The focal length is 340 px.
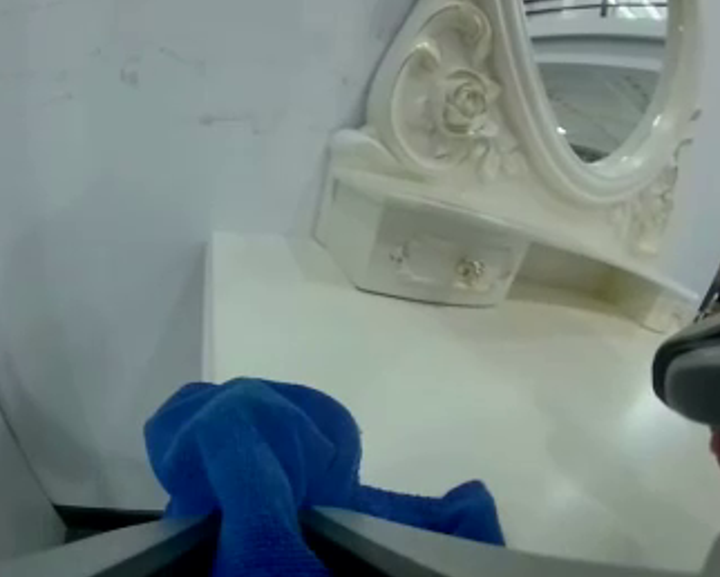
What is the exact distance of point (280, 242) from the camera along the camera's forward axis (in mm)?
374

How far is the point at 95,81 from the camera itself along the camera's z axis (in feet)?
0.828

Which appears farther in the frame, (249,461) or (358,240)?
(358,240)

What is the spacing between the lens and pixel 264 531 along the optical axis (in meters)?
0.077

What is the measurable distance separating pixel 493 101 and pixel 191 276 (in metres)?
0.413

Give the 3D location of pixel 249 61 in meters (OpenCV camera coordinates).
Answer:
(-0.098, -0.237, 0.310)

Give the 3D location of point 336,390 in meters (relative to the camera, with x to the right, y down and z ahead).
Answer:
(-0.012, 0.058, 0.189)

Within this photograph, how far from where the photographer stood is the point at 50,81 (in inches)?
9.03

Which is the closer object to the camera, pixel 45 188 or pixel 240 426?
pixel 240 426

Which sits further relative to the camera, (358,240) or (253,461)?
(358,240)

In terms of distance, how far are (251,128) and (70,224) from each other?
0.762 ft

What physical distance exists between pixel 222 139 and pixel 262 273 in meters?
0.163

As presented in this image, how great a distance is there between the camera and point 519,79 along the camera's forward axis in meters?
0.371

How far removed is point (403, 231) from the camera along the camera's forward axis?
287mm

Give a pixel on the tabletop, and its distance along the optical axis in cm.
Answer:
(488, 383), 24.7 cm

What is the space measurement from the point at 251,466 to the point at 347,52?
400mm

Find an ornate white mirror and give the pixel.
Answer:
[598,25]

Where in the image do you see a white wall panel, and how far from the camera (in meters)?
[130,74], 0.266 meters

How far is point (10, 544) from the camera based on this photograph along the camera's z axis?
0.280 meters

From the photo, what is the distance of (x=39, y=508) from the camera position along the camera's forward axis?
0.396m

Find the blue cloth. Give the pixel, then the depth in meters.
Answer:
(269, 517), 0.081 meters
